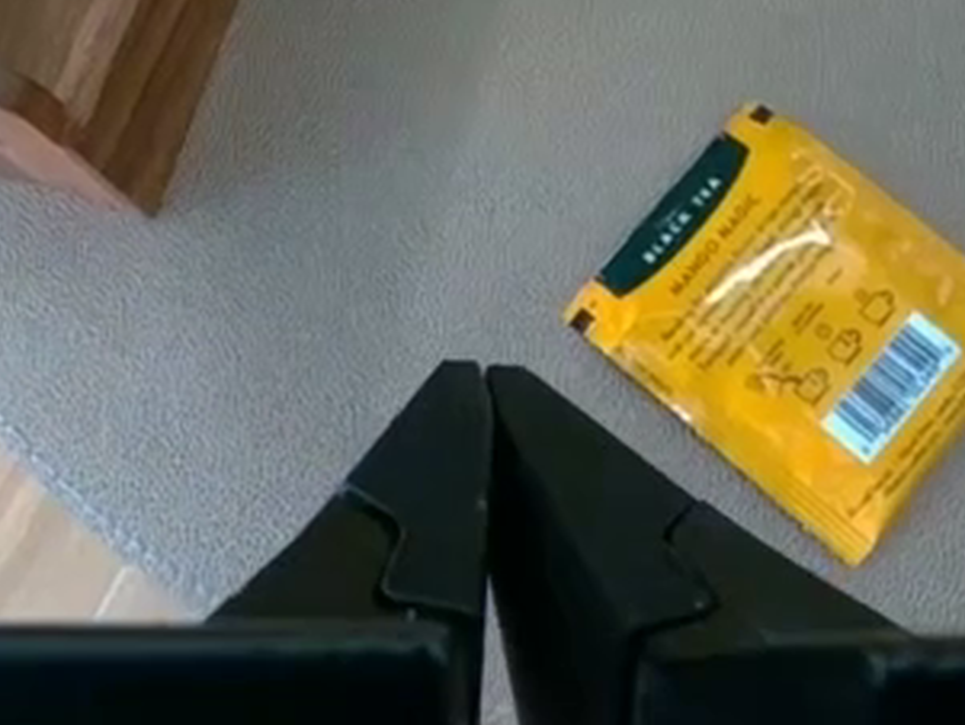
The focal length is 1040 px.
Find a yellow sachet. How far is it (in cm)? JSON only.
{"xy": [809, 325], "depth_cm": 21.8}
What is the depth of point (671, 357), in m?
0.219
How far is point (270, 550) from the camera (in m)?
0.220
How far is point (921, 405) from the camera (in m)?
0.213
